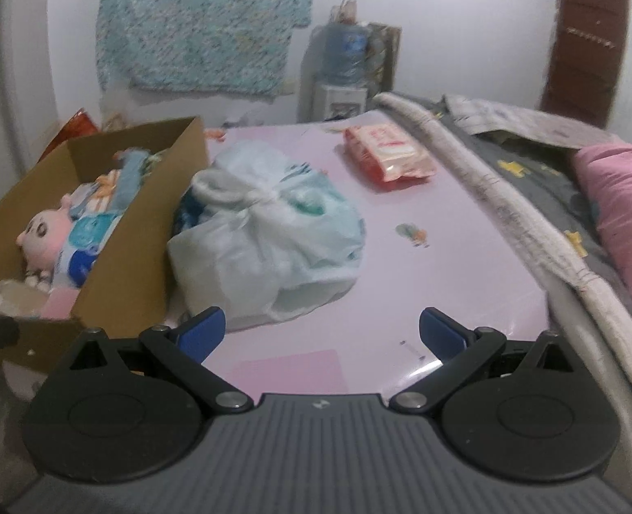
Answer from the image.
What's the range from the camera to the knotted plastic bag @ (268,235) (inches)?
10.6

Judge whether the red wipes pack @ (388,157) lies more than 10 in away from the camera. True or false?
true

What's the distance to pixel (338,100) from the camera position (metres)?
1.645

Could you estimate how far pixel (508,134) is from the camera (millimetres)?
604

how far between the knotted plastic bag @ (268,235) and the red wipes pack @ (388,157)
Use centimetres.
29.9

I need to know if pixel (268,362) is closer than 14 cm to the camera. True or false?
false

